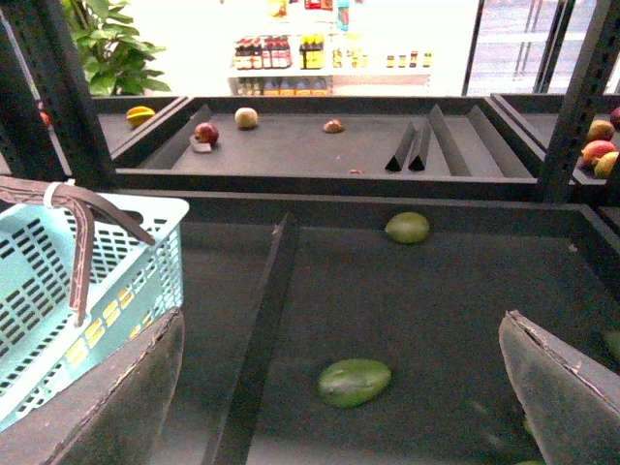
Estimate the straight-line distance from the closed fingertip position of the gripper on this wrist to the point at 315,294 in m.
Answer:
0.619

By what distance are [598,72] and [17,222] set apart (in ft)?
3.259

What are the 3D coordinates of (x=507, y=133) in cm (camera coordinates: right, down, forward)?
(58.2, -30.8, 113.5)

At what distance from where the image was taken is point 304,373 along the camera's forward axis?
57.2 cm

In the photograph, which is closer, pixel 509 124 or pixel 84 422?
pixel 84 422

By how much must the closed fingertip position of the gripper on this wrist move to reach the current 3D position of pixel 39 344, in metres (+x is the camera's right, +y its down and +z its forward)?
(-0.437, 0.148, 0.505)

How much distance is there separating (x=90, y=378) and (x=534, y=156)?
1.110 m

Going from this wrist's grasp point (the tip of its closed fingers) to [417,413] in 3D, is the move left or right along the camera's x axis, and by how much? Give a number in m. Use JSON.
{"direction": "right", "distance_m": 0.134}

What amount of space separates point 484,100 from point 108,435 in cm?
151.9

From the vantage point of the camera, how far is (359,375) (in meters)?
0.517

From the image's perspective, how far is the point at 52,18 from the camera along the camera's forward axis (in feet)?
2.529

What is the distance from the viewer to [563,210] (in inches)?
31.03

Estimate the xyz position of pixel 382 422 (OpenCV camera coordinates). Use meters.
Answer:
(0.094, 0.244, 0.504)

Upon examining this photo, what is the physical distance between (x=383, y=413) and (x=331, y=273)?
30.2 centimetres

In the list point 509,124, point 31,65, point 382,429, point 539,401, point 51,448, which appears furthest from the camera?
point 509,124

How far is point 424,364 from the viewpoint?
574mm

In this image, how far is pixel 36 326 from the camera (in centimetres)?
61.6

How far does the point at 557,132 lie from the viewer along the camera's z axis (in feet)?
2.547

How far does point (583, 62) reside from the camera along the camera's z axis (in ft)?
2.215

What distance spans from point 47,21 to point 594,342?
3.783 ft

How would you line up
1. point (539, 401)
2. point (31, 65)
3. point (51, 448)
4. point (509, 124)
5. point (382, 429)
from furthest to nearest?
point (509, 124), point (31, 65), point (382, 429), point (539, 401), point (51, 448)

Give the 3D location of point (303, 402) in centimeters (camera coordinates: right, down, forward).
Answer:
(-0.9, 23.0, 53.3)

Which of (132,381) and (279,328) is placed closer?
(132,381)

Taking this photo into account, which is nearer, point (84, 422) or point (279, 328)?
point (84, 422)

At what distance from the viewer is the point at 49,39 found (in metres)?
0.791

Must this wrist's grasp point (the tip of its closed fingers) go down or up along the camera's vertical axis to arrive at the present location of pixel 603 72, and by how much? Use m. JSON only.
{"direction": "up", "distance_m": 0.312}
